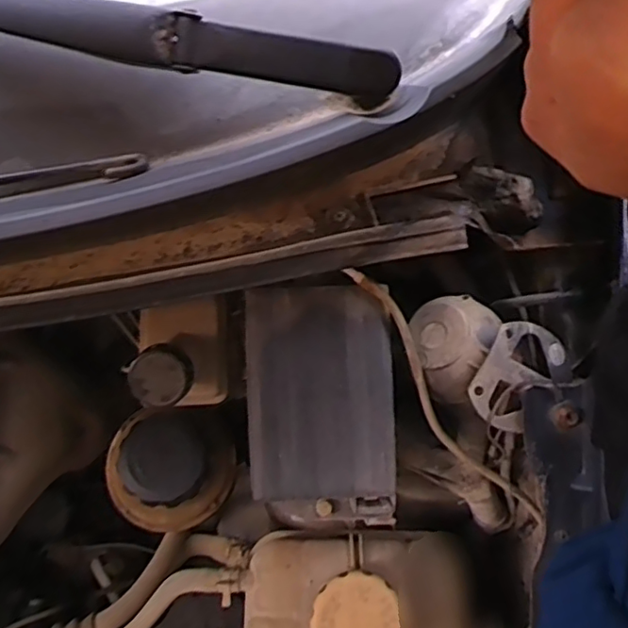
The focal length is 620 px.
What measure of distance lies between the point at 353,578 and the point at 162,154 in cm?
29.5

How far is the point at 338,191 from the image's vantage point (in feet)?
1.193

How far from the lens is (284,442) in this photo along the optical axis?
0.398 m

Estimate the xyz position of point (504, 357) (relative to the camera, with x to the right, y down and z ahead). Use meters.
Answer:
(0.119, 0.027, 0.384)

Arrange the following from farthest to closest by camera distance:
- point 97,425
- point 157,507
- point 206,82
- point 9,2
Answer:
point 97,425
point 157,507
point 206,82
point 9,2

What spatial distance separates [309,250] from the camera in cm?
32.6

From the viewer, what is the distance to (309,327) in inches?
15.89

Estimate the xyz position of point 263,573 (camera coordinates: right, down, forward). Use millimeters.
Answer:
(-37, 191, 453)

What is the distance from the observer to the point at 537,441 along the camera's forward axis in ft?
1.255

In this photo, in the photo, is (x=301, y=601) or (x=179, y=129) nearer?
(x=179, y=129)

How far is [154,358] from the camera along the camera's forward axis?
1.315ft

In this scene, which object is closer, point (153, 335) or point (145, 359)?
point (145, 359)

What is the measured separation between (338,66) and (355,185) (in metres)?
0.066

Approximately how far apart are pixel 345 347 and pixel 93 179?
18.4 cm

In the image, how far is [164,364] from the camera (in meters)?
0.404

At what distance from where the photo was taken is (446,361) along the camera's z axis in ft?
1.319

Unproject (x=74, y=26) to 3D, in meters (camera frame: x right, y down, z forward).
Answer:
(-0.120, -0.144, 0.309)

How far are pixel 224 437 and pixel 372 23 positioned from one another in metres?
0.304

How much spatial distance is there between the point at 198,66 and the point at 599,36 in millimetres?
244

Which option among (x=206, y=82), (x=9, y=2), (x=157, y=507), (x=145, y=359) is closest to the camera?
(x=9, y=2)

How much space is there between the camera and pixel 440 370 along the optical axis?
1.326 ft

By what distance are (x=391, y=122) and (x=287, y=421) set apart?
0.195 m

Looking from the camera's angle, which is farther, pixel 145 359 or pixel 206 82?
pixel 145 359
